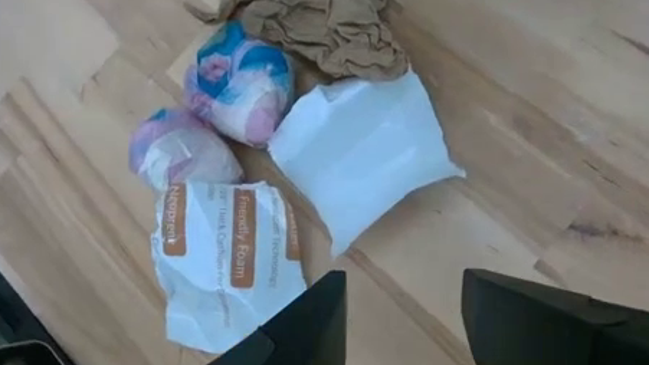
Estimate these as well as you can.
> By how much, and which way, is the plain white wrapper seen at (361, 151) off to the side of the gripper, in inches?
Left: 0.4 in
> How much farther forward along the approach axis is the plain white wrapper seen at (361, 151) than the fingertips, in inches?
4.6 in
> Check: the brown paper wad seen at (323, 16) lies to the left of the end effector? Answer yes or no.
Yes
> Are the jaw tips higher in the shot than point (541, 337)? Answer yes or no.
Yes
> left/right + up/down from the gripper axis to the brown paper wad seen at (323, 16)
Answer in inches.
Left: 1.2 in, up: 2.5 in
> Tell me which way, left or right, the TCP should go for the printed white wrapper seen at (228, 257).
Left
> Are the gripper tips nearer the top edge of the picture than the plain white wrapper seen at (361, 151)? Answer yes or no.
No
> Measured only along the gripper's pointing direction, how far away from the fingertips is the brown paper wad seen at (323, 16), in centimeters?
15.2 cm
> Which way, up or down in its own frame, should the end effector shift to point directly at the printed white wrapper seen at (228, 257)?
Down
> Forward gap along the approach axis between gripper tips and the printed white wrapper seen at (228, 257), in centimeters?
8.5 cm
